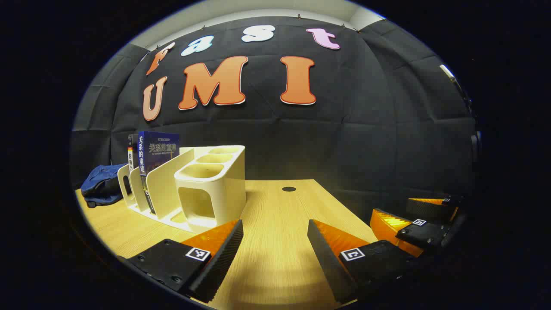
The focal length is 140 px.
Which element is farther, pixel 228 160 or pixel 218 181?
pixel 228 160

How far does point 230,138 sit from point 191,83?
17.44 inches

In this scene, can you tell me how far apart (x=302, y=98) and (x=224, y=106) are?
0.379m

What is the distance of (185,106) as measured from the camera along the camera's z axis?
0.581m

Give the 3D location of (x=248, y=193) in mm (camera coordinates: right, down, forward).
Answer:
(-102, 156, 527)

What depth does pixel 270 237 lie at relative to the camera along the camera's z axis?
0.267m

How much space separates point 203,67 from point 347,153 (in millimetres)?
932

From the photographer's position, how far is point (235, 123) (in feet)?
2.027

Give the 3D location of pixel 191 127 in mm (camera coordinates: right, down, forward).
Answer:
(-431, -184, 614)

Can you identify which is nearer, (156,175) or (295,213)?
(156,175)

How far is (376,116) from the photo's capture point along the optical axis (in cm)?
49.7

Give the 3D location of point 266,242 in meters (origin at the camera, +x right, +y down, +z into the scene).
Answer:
(-0.016, 0.205, 0.247)

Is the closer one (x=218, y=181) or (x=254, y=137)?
(x=218, y=181)

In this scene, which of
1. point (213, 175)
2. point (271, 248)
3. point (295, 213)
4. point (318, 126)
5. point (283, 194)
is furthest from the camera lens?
point (318, 126)

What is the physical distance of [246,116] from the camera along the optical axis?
61.2cm

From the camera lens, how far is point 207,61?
520 millimetres

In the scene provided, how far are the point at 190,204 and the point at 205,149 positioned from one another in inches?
9.18

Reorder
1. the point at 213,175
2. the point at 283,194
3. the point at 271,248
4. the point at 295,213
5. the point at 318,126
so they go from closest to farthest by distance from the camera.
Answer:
the point at 271,248, the point at 213,175, the point at 295,213, the point at 283,194, the point at 318,126

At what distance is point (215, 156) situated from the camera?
35.8 cm

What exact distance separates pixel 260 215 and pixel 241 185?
11.2 cm

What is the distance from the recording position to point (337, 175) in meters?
0.665

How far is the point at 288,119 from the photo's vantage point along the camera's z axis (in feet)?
2.031

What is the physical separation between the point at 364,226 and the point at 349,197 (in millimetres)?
464
